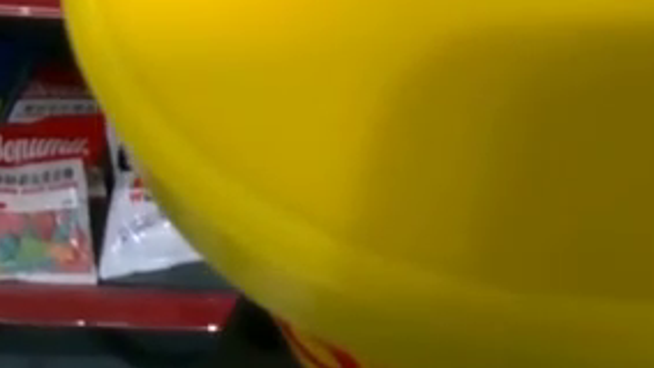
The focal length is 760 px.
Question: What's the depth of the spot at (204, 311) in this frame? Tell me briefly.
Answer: The depth is 77.0cm.

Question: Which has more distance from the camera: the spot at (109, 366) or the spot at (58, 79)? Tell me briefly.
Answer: The spot at (109, 366).

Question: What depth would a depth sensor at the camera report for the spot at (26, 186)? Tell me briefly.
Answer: Approximately 79.1cm.

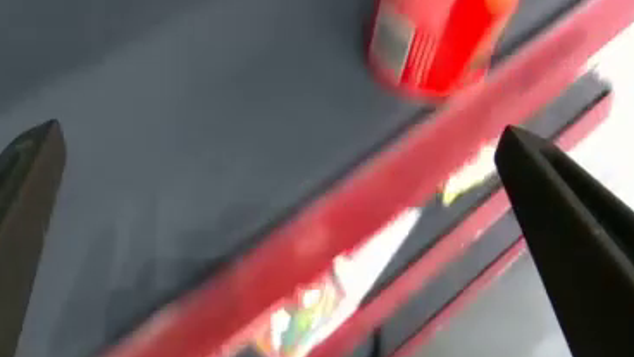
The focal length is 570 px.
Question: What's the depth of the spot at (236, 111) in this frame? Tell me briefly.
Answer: The depth is 30.0cm.

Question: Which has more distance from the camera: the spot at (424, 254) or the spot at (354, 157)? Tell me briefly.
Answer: The spot at (424, 254).

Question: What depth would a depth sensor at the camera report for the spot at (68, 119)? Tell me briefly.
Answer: Approximately 29.1cm.

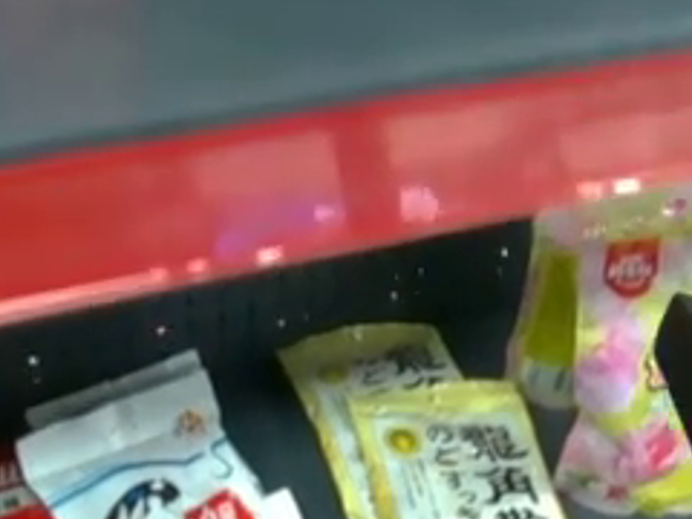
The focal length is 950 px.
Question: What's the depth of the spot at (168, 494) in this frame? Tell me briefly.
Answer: The depth is 60.1cm.

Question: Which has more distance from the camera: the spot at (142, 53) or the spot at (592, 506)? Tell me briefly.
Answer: The spot at (592, 506).

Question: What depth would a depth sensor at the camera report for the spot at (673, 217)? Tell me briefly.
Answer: Approximately 67.9cm.

